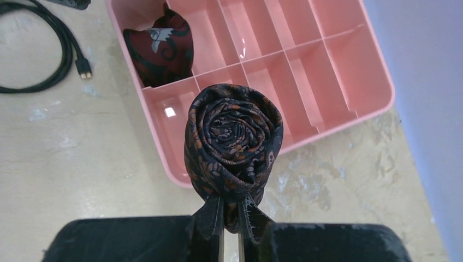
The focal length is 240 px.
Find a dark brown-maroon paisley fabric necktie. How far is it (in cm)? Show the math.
Pixel: (159, 46)
Opposite edges: (131, 57), (191, 34)
Size in pixels = sqrt((191 - 131)**2 + (57 - 34)**2) = 64 px
Actual size ~ 7.0 cm
Depth = focal length * actual size / size in pixels = 240 * 7.0 / 64 = 26.2 cm
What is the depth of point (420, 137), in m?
0.397
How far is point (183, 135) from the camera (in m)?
0.333
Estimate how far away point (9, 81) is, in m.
0.299
